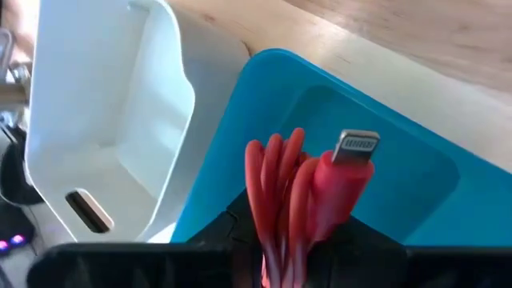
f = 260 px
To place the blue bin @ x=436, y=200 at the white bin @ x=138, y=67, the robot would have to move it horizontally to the left in the image.
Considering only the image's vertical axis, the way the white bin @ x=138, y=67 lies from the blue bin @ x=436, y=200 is up.
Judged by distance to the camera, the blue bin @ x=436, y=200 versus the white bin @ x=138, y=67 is closer.
